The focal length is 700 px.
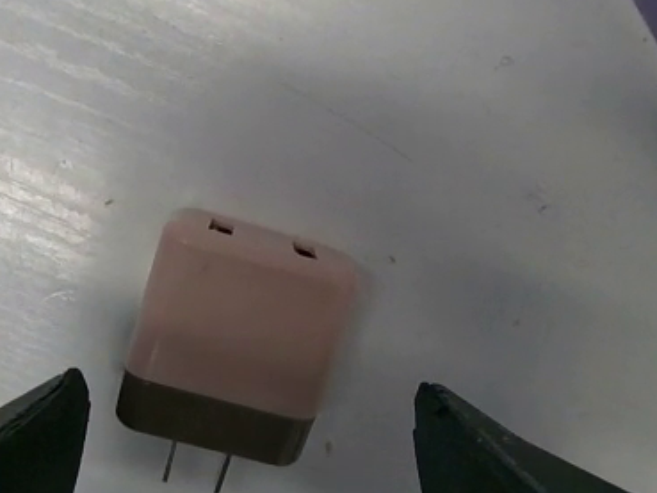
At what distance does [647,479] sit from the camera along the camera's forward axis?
7.18 inches

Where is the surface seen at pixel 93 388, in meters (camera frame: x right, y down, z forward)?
(-0.057, 0.035, 0.164)

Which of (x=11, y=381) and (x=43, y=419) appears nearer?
(x=43, y=419)

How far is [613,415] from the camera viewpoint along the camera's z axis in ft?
0.580

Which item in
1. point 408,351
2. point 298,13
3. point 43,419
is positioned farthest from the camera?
point 408,351

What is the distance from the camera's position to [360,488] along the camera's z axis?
176 mm

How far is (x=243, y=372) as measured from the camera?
0.450 feet

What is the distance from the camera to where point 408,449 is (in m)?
0.175

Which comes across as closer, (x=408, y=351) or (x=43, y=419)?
(x=43, y=419)

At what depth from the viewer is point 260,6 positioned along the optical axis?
0.481 feet

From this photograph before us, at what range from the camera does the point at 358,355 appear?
0.167 metres

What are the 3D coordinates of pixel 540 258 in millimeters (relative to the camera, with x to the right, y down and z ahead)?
(49, 3, 165)

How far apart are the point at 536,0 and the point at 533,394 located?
90mm

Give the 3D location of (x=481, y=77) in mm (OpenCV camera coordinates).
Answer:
(32, -35, 154)

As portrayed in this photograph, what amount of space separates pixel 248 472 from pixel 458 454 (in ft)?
0.250

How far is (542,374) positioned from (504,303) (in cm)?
2.2

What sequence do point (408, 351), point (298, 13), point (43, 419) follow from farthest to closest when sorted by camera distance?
point (408, 351) > point (298, 13) > point (43, 419)

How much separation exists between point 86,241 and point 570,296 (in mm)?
113

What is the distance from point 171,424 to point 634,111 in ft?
0.392

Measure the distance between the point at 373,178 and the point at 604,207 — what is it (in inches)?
2.09

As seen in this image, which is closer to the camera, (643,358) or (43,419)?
(43,419)

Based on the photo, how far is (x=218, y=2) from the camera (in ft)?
0.478

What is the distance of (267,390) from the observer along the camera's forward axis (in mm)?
138
